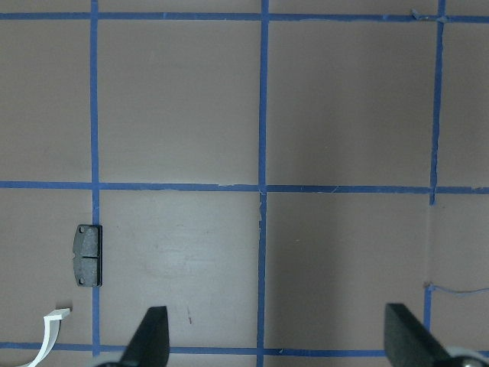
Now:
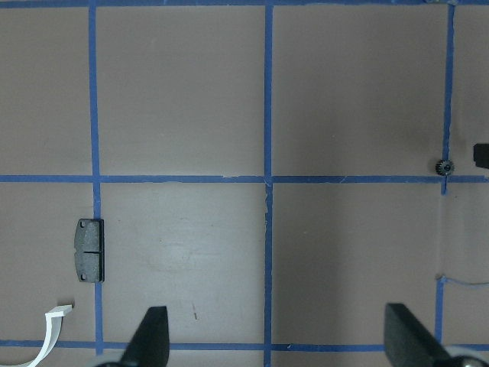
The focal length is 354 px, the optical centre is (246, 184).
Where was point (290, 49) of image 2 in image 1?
[285, 63]
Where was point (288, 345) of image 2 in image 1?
[280, 350]
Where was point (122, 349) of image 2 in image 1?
[120, 350]
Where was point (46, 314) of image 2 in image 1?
[45, 317]
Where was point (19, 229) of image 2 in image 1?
[19, 234]
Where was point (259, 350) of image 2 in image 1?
[252, 355]
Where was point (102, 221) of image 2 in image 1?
[100, 227]
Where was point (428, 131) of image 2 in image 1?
[417, 144]
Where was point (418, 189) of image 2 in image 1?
[407, 199]
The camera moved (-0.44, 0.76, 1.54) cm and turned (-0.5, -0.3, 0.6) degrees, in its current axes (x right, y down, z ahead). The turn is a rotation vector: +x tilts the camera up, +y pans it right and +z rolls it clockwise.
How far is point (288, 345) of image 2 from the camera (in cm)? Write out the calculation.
In image 1: (280, 350)
Lens distortion: small
Corrected for the turn = (280, 350) rotated by (0.5, 0.3, -0.6) degrees = (283, 346)
Parallax in x = 283 − 288 = -5 px, too small to triangulate
Depth ≈ 50.4 cm
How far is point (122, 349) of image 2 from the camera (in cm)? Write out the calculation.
In image 1: (120, 350)
Lens distortion: small
Corrected for the turn = (120, 350) rotated by (0.5, 0.3, -0.6) degrees = (124, 347)
Parallax in x = 124 − 122 = 2 px, too small to triangulate
Depth ≈ 50.9 cm
